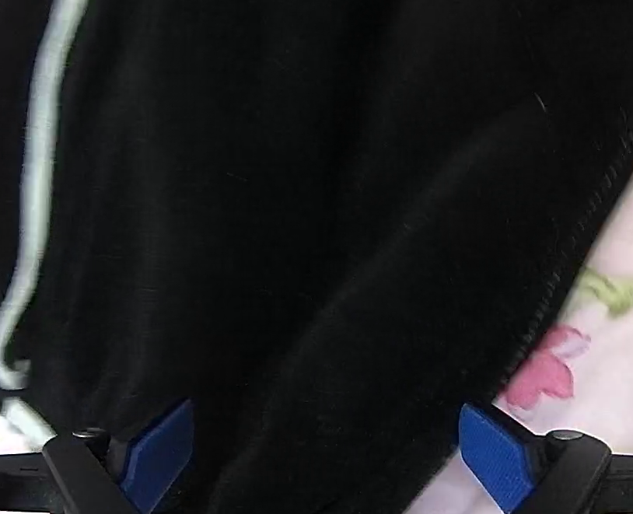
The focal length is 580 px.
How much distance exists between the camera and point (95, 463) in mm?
89

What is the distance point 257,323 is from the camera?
0.594 ft

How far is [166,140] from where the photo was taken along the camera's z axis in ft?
0.596

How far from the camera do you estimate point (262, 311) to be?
0.592ft

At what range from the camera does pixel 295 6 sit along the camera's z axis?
0.174m

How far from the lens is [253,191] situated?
175mm

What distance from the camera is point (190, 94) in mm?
179

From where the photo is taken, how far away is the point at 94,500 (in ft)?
0.255
